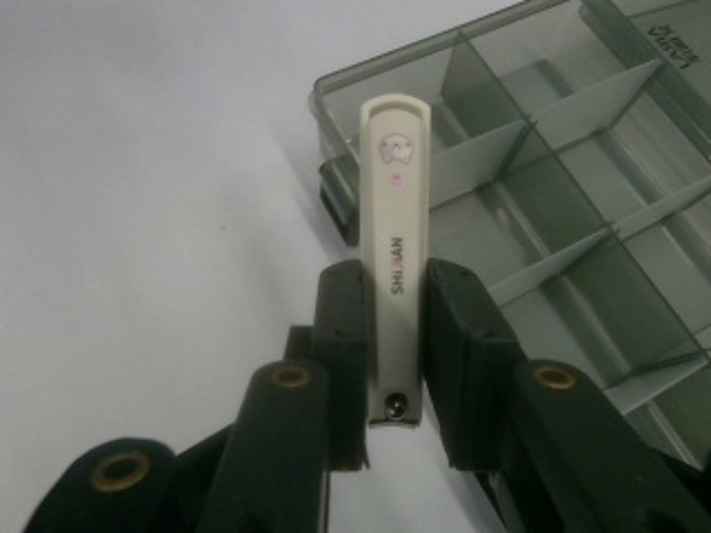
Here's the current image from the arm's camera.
am i right that the cream nail clipper at <394, 236> is further from camera than the box at <592, 223>
Reply YES or NO. Answer: NO
How far does the point at <285, 316> lie from the point of view of this shot in cm? Don't use digits. Answer: eighteen centimetres
Are the camera and the point at <489, 123> separated by more than 45 centimetres? Reply YES or NO. Answer: NO
Which is closer: the point at <269, 209>, the point at <356, 340>? Answer: the point at <356, 340>
Looking at this photo, is the point at <565, 227> or the point at <421, 358> farther from where the picture was taken? Answer: the point at <565, 227>
